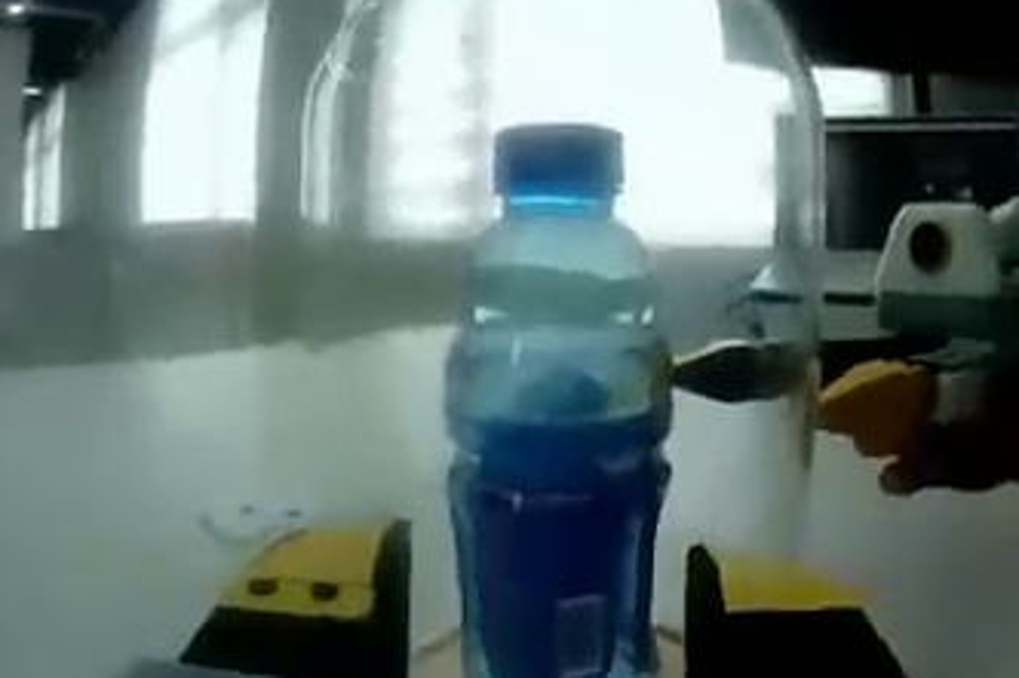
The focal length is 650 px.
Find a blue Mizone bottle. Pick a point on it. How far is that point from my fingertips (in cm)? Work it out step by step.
Where the fingertips would meet: pixel (563, 511), depth: about 12.4 cm
Blue Mizone bottle: pixel (554, 388), depth: about 17.0 cm
Forward = object depth - fingertip depth = 17.0 - 12.4 = 4.6 cm
Right of the fingertips: about -0.3 cm
Down from the fingertips: about -1.7 cm
Total distance = sqrt(forward^2 + right^2 + down^2) = sqrt(4.6^2 + (-0.3)^2 + (-1.7)^2) = 4.9 cm
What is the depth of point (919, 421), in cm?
19.8
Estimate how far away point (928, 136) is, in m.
0.945
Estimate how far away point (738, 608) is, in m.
0.088
